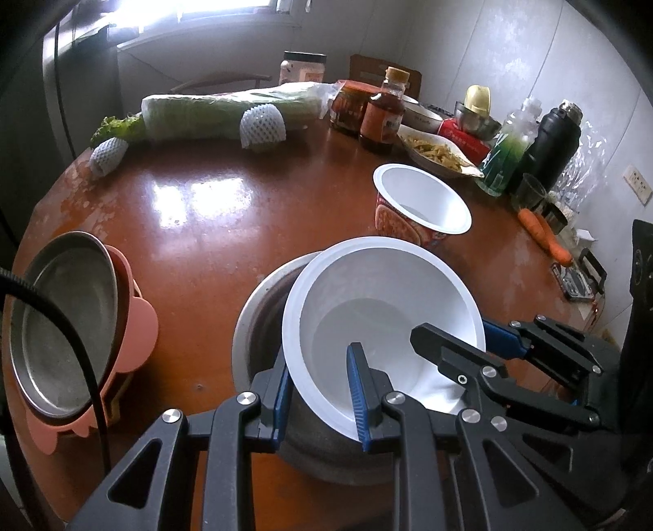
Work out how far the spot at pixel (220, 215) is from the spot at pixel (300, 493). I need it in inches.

roughly 9.7 in

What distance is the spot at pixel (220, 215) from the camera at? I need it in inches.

roughly 9.0 in

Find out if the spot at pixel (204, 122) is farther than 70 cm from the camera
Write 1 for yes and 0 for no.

0

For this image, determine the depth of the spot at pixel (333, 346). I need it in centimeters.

roughly 15.4 cm

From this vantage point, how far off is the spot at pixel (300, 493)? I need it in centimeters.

roughly 11.7 cm

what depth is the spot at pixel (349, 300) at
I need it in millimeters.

roughly 166 mm

